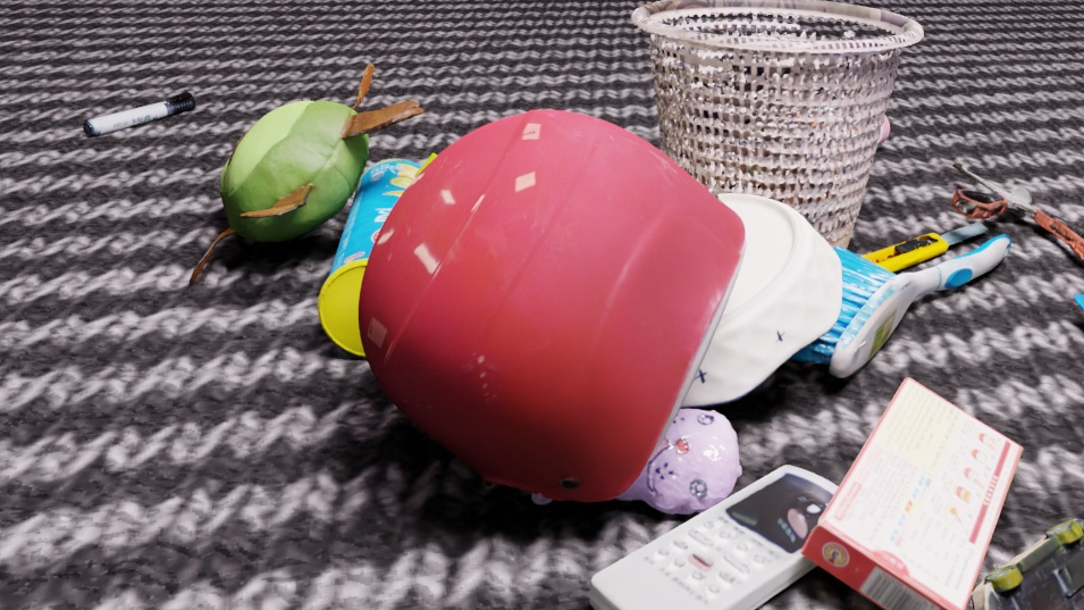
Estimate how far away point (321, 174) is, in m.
0.77
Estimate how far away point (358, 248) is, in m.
0.73
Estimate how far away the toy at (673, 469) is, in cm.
57.0
